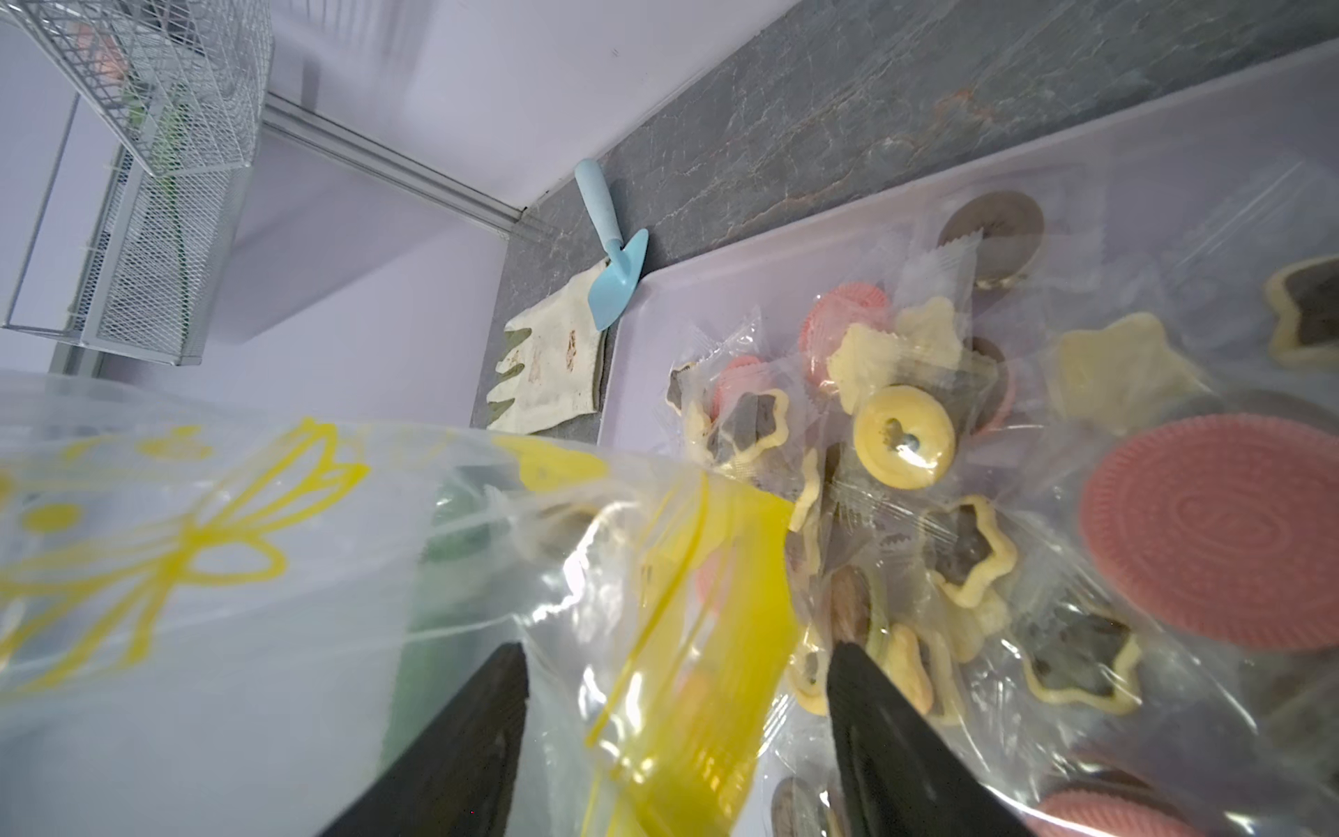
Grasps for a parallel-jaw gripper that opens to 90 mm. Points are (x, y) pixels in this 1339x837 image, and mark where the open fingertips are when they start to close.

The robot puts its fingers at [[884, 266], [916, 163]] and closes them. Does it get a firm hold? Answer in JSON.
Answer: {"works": false, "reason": "off_balance"}

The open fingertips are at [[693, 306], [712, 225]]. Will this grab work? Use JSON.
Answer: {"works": true}

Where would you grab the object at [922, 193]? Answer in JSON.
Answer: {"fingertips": [[680, 310], [701, 228]]}

